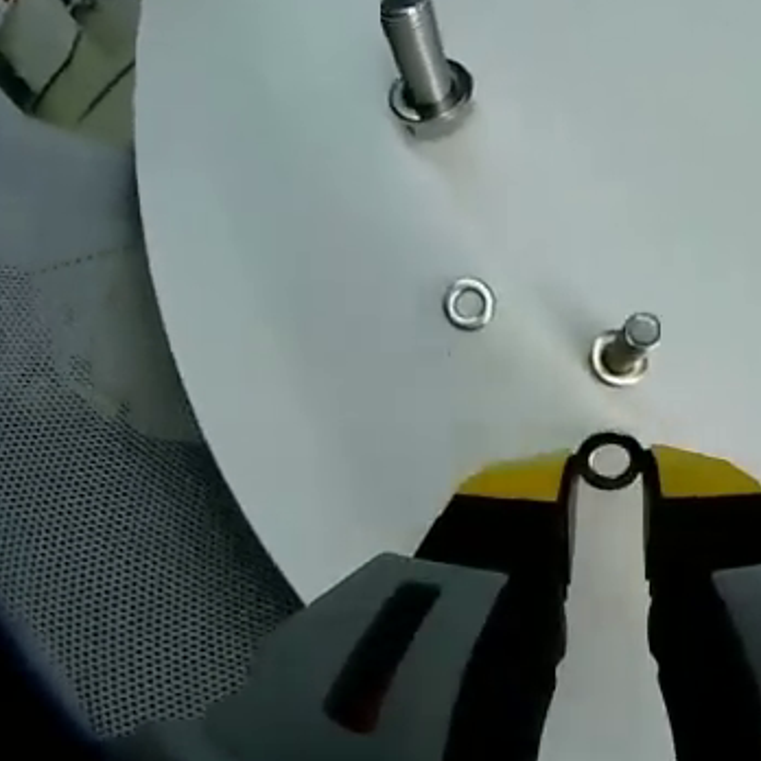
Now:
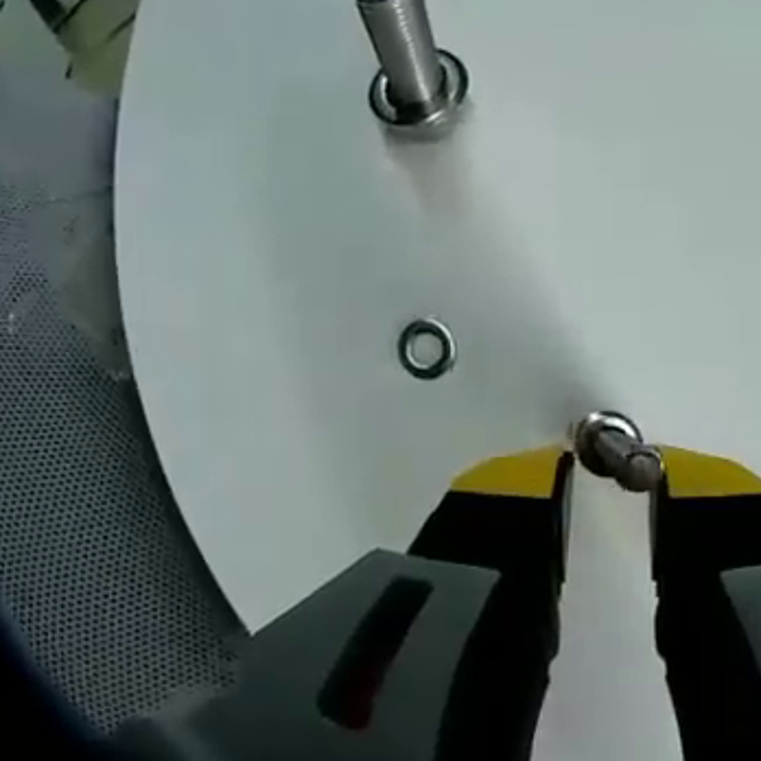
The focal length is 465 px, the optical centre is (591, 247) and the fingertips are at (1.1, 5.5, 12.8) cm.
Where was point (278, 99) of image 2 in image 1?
[299, 117]
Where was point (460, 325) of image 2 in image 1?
[494, 285]
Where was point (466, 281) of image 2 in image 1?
[494, 246]
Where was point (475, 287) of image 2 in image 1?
[502, 250]
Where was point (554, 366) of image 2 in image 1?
[577, 322]
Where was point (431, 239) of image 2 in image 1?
[458, 215]
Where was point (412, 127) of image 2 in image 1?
[428, 124]
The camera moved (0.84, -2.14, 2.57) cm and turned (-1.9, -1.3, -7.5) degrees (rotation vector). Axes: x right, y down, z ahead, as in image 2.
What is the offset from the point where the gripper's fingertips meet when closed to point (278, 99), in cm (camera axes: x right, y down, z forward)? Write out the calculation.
Same point in image 1: (299, 117)
Lens distortion: too large to triangulate
Depth ~ 16.2 cm
Right of the camera ~ -13.7 cm
Down from the camera ~ -6.5 cm
Offset = (right, down, depth) - fingertips = (-13.7, -6.5, 16.2) - (1.1, 5.5, 12.8) = (-14.8, -12.0, 3.4) cm
Between the fingers? no
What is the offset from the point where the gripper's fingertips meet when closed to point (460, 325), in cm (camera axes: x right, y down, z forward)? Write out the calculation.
Same point in image 1: (494, 285)
Lens distortion: small
With the camera's turn undone = (494, 285) rotated by (1.9, 1.3, 7.5) degrees = (502, 257)
Shift in y = 257 - 325 = -68 px
Pixels from centre = 257 - 247 = 10 px
Depth = (focal length * move down - pixels from centre * move ahead) / shift = (465 * (-2.14) - 10 * 2.57) / (-68) = (-995.1 - 25.7) / (-68) = -1020.8 / (-68) = 15.0 cm
Right of the camera ~ -4.4 cm
Down from the camera ~ 2.6 cm
Offset = (right, down, depth) - fingertips = (-4.4, 2.6, 15.0) - (1.1, 5.5, 12.8) = (-5.5, -2.9, 2.2) cm
Between the fingers? no
